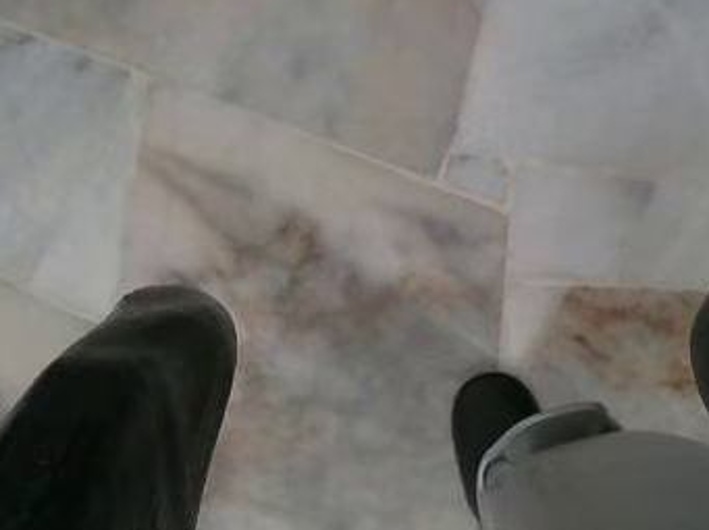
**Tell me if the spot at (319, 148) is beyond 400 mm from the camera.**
Yep

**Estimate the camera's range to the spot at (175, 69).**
Approximately 72.2 cm

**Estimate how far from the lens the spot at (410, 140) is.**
Approximately 68.1 cm

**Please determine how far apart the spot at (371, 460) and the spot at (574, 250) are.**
Approximately 22.6 cm

